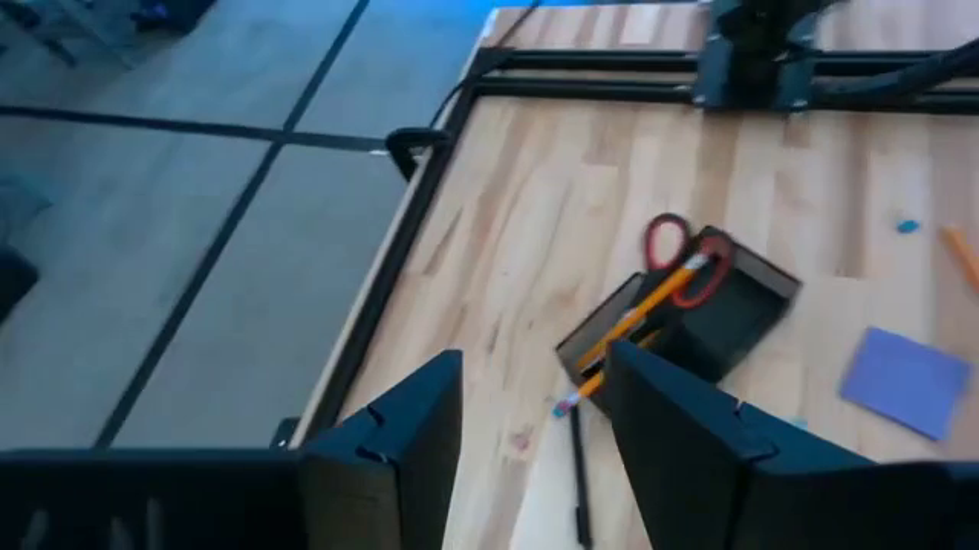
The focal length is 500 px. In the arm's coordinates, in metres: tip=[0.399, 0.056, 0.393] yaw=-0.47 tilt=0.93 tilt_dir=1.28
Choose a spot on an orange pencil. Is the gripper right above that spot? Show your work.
Orange pencil: at (650, 306)
Spot straight below the gripper: (610, 529)
Error right in the image ≈ 0.055 m
Error up in the image ≈ 0.148 m
Image right, in the arm's axes = (cos(yaw), sin(yaw)) = (cos(-0.47), sin(-0.47)) = (0.892, -0.453)
Image up, in the arm's axes = (-sin(yaw), cos(yaw)) = (0.453, 0.892)
Move = error right × image right + error up × image up = 0.055 × (0.892, -0.453) + 0.148 × (0.453, 0.892) = (0.116, 0.107) m
New position = tip + move = (0.399, 0.056) + (0.116, 0.107) = (0.515, 0.163) m
Distance to move = √(0.116² + 0.107²) = 0.158 m
Lined up (within 0.02 m)? 0.158 ≥ 0.02, so no
